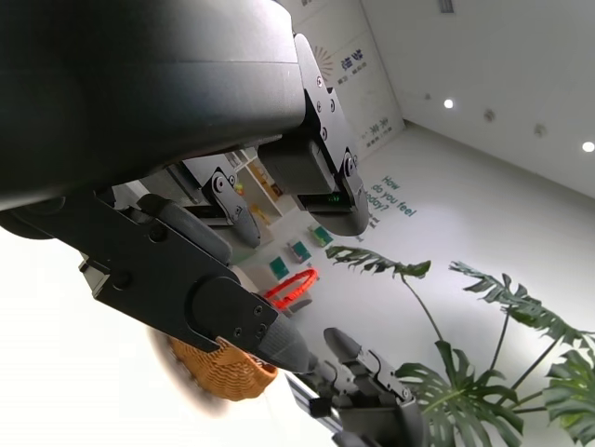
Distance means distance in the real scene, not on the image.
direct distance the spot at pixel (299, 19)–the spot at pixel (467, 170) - 2.06m
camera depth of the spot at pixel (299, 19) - 3.31m
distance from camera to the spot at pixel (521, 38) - 2.19m
